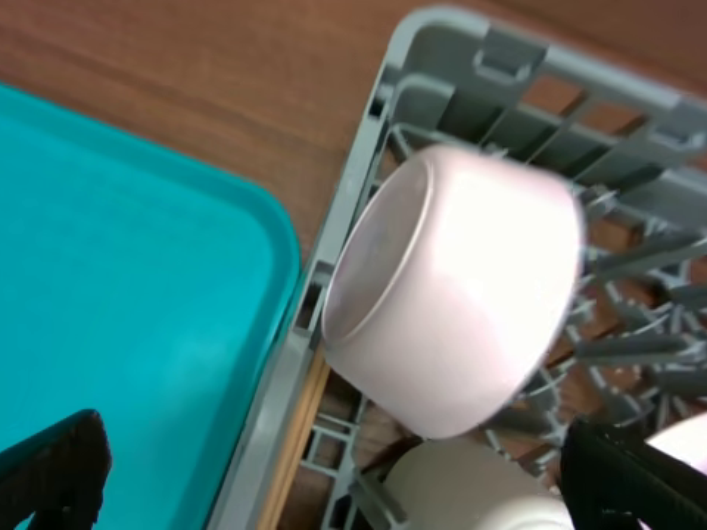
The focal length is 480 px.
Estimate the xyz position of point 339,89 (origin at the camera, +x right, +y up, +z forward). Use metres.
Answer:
(-0.010, 0.117, 0.317)

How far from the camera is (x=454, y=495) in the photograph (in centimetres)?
17.7

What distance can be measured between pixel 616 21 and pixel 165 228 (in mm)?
347

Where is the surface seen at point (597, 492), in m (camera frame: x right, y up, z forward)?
(0.043, -0.040, 0.085)

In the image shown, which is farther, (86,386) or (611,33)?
(611,33)

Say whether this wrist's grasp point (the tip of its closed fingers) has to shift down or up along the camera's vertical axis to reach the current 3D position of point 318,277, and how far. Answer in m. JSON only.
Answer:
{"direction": "up", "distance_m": 0.030}

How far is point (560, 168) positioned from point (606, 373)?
12.6 centimetres

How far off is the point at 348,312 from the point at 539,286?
0.063 meters

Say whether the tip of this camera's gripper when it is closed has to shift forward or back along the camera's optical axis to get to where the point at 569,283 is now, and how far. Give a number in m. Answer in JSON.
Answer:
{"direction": "forward", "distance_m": 0.052}

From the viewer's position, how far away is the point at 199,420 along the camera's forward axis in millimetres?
253

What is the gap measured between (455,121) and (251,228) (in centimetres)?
13.6

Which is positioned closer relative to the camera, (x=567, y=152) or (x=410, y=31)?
(x=410, y=31)

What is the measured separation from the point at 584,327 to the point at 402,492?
0.161m

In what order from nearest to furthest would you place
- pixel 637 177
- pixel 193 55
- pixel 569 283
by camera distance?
pixel 569 283
pixel 637 177
pixel 193 55

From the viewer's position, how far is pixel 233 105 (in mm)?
304

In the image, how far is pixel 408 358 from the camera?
15.4 cm

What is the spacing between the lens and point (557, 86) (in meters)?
0.256

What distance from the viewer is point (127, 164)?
28.0 centimetres

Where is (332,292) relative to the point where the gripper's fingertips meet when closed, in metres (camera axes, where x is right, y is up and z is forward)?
(-0.004, 0.024, 0.089)

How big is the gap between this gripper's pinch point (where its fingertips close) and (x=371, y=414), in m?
0.177

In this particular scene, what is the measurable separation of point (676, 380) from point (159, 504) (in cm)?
28.8

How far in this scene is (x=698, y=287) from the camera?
280 mm

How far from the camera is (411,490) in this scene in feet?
0.649

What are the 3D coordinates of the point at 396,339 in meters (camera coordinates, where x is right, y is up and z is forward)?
(0.014, -0.024, 0.153)

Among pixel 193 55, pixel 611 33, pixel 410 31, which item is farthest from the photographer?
pixel 611 33

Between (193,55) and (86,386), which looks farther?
(193,55)

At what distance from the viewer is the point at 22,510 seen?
6.9 centimetres
